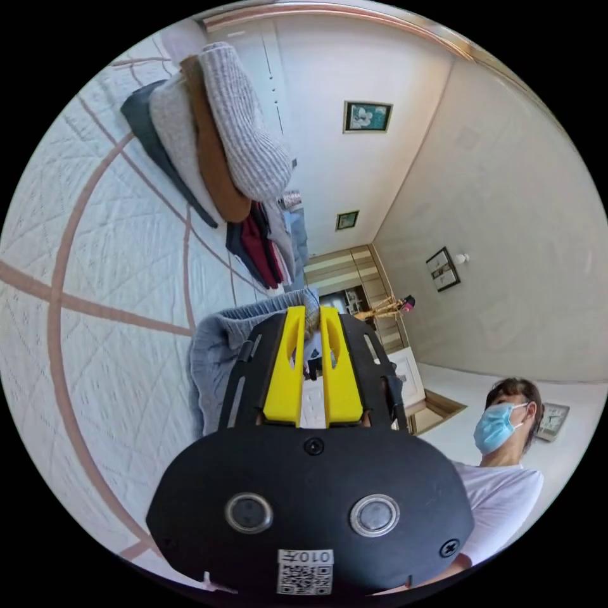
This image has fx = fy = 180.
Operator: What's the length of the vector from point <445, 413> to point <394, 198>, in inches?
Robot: 185.5 in
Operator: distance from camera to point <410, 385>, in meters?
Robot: It's 3.027 m away.
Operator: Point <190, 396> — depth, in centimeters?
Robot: It's about 22.7 cm away.
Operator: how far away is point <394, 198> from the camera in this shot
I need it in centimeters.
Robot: Roughly 346.1 cm from the viewpoint.
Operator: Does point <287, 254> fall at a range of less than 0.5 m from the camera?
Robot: no
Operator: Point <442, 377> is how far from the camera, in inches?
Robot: Looks like 117.8 in.
